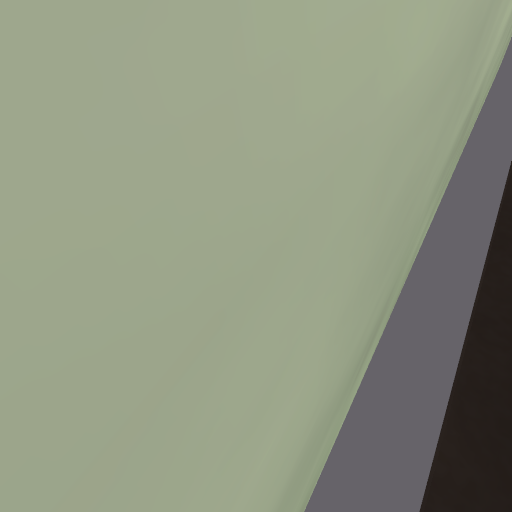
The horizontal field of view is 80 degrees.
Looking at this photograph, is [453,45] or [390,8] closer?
[390,8]

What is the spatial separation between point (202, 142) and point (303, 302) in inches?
4.77

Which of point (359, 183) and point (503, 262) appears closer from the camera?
point (359, 183)

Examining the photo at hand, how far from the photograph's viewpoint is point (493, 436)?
0.876 m

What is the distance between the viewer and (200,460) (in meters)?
0.124

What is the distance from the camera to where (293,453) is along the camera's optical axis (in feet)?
1.080

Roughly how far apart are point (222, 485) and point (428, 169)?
20.83 inches

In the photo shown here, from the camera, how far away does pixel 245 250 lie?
9.7cm

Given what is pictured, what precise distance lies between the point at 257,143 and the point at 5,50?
5.6cm

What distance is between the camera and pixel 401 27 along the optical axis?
149 millimetres

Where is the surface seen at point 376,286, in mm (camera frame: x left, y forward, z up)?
(-179, 451, -45)

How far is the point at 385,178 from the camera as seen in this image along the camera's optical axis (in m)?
0.240

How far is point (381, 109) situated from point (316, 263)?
3.64 inches

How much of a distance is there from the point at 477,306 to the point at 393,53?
1295mm

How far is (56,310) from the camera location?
5.1 cm

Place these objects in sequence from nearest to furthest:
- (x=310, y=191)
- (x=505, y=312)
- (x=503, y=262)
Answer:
(x=310, y=191), (x=505, y=312), (x=503, y=262)

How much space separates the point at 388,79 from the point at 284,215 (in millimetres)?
109

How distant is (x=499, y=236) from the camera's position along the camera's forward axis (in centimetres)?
136.4

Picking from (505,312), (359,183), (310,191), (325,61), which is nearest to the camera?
(325,61)

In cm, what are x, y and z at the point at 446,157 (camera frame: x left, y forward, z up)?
(-49.8, 79.5, 25.7)

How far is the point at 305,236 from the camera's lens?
137 millimetres

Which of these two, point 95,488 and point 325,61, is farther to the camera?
point 325,61

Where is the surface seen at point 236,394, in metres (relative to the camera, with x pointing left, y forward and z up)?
(0.009, 0.133, -0.060)
